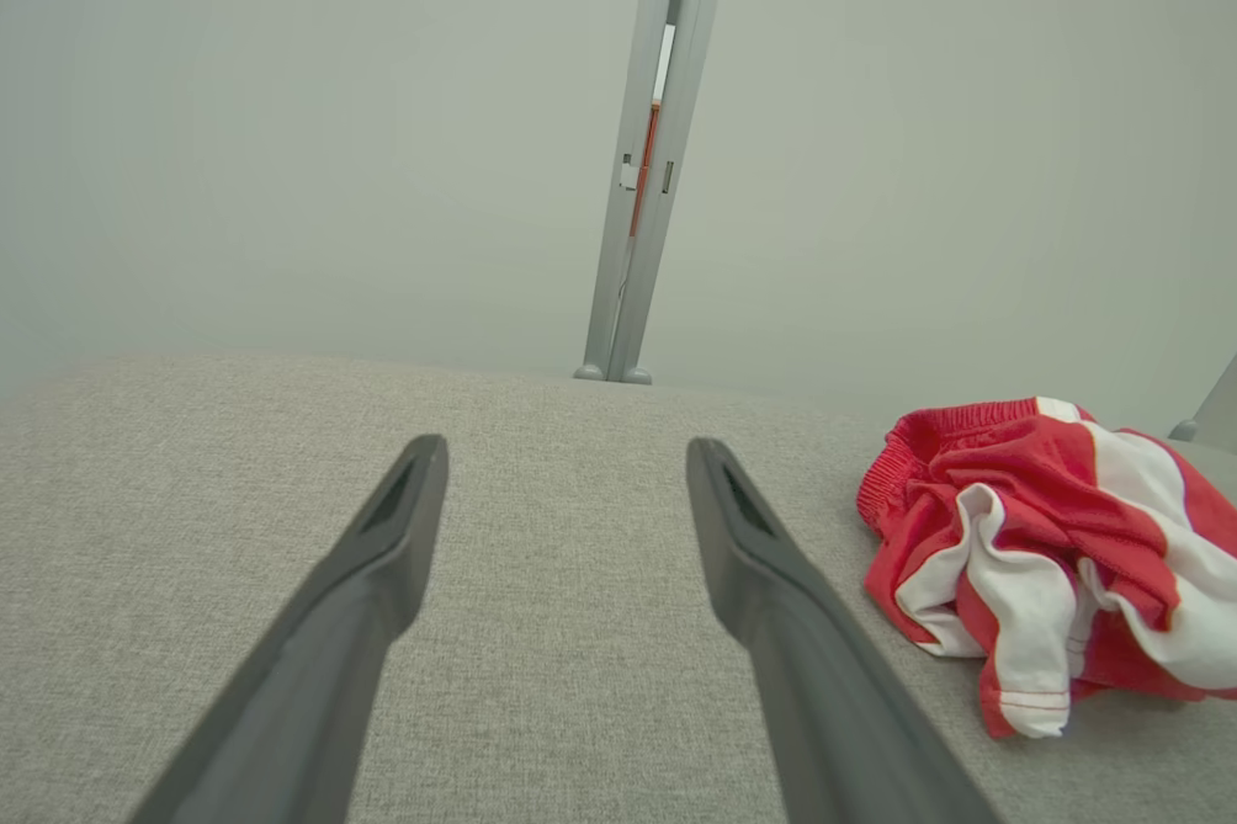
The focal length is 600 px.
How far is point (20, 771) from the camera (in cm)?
17.5
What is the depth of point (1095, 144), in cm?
70.1
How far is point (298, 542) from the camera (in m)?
0.27
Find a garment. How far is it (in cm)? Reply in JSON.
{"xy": [1071, 564], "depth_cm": 22.6}
